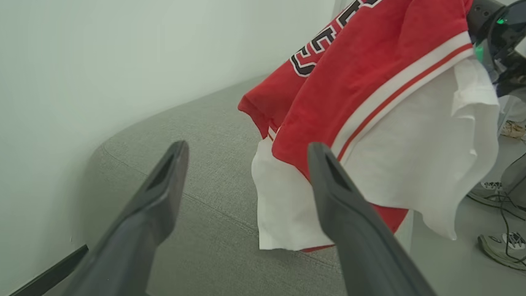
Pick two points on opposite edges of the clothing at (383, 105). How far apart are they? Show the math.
Real span ≈ 19.8 cm
Opposite edges: (256, 125), (492, 88)
Span in the image = √((492 - 256)² + (125 - 88)²) = 239 px
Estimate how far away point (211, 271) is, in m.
0.406
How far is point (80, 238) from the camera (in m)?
0.607
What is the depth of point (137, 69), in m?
0.589
